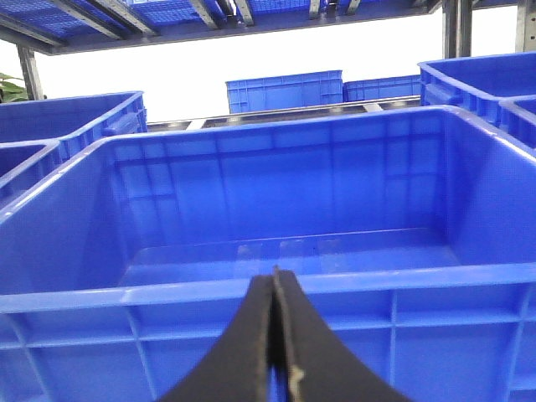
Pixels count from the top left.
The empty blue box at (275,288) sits 0.02 metres from the gripper's fingertips.
